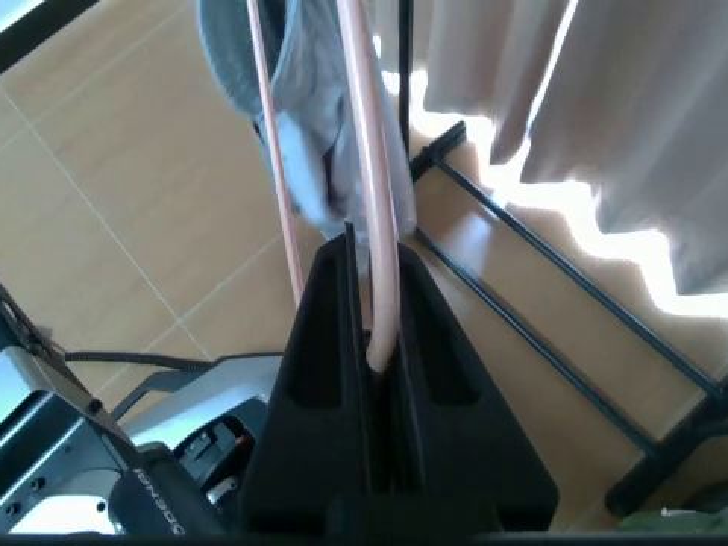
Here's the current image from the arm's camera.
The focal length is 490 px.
(1) What's the distance from my viewpoint to point (25, 52) in m? Answer in a sentence.
Solution: The distance from the camera to point (25, 52) is 1.408 metres.
(2) i need the depth for point (522, 85)
(Unit: m) Answer in a sentence.
Solution: Relative to the camera, point (522, 85) sits at a depth of 0.887 metres.
(3) Point (172, 293) is it farther from camera than point (687, 199)? Yes or no?
Solution: Yes
(4) How far from the camera would you say point (169, 285) is in m? Answer in a sentence.
Solution: From the lens, point (169, 285) is about 1.126 metres away.
